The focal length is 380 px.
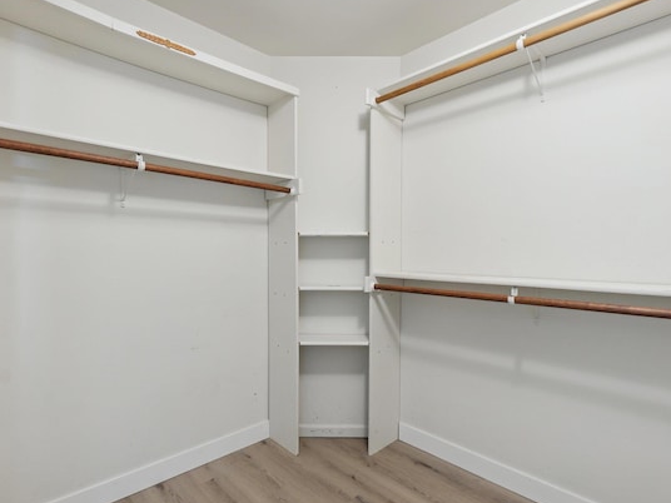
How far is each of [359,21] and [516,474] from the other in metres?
2.53

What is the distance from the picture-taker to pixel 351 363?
98.9 inches

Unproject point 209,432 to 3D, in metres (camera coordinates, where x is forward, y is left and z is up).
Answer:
(2.23, 0.73, -1.04)

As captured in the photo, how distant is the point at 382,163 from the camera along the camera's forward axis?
7.60 ft

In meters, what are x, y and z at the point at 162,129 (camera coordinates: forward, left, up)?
(2.05, 0.92, 0.65)

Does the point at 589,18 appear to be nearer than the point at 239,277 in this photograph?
Yes

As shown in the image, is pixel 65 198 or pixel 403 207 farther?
pixel 403 207

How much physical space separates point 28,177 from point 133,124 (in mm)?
528

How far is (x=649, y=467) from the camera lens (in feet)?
5.04

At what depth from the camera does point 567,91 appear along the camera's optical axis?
68.5 inches

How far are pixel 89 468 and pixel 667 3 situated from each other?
3.06 meters

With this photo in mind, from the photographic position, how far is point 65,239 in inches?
68.2

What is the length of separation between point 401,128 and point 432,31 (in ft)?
1.83

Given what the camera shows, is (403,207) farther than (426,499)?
Yes

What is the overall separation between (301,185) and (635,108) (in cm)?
160

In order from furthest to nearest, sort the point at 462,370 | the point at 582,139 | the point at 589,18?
the point at 462,370 → the point at 582,139 → the point at 589,18

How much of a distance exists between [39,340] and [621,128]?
8.60 feet

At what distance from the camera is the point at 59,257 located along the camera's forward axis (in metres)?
1.71

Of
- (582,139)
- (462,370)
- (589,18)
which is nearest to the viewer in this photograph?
(589,18)

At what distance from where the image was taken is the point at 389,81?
238cm

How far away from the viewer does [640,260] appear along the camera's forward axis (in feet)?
5.07

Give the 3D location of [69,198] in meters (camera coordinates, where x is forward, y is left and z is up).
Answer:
(1.74, 1.19, 0.24)

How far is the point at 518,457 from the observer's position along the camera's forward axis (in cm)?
192
